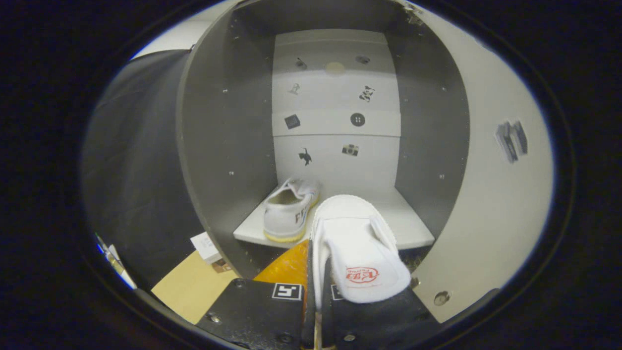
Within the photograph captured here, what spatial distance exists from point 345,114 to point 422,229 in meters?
0.333

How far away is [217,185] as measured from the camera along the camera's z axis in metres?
0.212

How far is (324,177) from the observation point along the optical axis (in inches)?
16.34

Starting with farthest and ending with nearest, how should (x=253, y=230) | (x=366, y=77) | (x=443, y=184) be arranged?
(x=366, y=77), (x=253, y=230), (x=443, y=184)

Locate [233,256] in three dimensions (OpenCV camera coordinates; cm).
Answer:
(-14.1, 16.6, 22.5)

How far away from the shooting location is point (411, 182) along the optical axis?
0.990 feet

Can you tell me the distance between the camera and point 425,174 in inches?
9.44

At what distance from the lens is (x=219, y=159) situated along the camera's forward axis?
0.703 ft

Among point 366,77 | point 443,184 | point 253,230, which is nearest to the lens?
point 443,184

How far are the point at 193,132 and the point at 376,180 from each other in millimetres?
411

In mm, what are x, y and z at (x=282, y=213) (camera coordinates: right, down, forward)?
(-39, 60, 206)

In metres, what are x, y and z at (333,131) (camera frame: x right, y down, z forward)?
(0.054, -0.124, 0.377)

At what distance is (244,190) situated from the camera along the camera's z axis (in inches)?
10.98

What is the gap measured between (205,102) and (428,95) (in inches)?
14.42

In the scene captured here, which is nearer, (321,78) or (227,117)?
(227,117)

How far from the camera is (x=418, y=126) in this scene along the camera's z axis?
0.258 meters

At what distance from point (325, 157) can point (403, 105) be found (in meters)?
0.257

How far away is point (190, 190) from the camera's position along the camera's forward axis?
161mm

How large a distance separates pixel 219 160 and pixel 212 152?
0.065 feet

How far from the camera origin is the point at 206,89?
162mm

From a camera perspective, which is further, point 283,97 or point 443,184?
point 283,97

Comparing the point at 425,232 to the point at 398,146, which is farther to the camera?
the point at 398,146

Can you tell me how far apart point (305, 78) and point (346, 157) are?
0.265 meters
